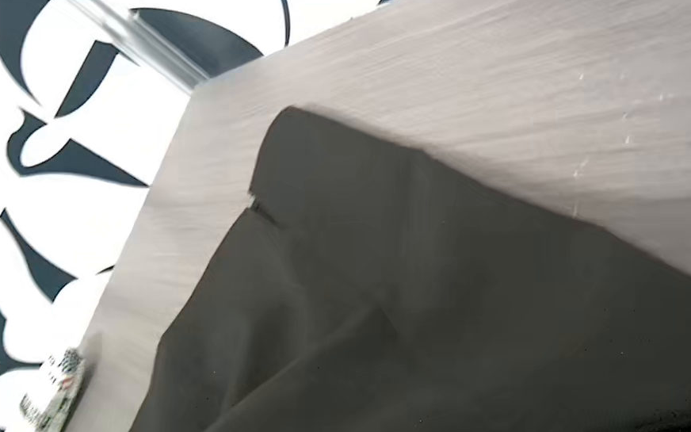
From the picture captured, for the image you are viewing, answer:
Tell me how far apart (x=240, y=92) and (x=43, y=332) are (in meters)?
0.366

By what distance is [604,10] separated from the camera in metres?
0.287

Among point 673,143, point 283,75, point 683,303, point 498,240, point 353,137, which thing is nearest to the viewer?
point 683,303

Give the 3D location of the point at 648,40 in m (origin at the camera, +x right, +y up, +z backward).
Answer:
(0.142, 0.075, -0.259)

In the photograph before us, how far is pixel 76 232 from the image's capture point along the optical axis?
2.206 ft

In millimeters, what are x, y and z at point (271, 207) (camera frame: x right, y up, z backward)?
(-58, 4, -413)

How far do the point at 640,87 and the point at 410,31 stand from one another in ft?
0.645

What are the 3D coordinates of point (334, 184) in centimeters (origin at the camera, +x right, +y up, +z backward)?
(-0.8, 1.8, -36.9)

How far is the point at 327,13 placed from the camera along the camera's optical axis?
553 millimetres

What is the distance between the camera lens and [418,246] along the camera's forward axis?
0.286m

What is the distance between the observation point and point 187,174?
0.594 m

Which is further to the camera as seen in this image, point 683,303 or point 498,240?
point 498,240

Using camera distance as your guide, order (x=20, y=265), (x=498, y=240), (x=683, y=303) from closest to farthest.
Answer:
(x=683, y=303) → (x=498, y=240) → (x=20, y=265)

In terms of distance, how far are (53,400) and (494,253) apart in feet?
1.536

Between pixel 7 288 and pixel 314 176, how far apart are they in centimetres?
45.3

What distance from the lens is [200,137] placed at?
2.026 ft

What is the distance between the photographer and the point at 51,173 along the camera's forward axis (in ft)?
2.159

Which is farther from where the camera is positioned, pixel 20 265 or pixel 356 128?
pixel 20 265

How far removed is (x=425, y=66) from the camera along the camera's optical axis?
1.236ft

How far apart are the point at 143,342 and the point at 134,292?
0.081 metres

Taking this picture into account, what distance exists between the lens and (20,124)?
64.1cm

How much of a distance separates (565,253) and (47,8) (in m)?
0.672
